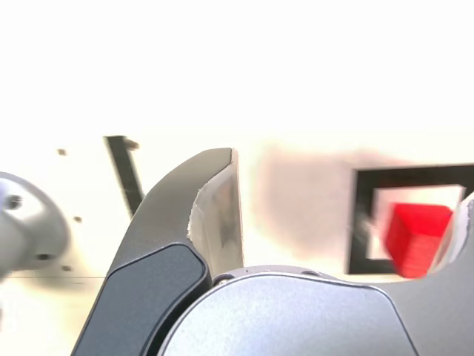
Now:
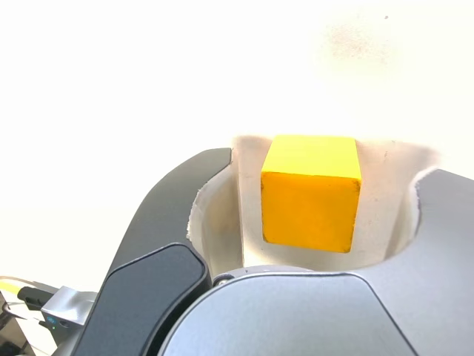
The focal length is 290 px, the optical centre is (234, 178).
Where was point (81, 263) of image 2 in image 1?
out of view
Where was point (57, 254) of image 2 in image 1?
out of view
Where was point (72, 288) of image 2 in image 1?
out of view
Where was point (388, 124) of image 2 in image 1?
out of view
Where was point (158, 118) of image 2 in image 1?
out of view
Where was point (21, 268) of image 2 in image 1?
out of view
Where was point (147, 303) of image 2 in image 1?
on the gripper
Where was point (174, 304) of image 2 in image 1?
on the gripper
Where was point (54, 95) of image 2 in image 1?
out of view
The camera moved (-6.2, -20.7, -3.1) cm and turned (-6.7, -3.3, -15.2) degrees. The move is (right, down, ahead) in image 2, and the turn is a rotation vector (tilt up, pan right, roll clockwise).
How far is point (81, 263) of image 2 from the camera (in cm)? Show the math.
Match in image 1: out of view, so can't triangulate
Depth ≈ 26.9 cm
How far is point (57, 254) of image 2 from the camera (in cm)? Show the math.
Match in image 1: out of view, so can't triangulate
Depth ≈ 27.3 cm
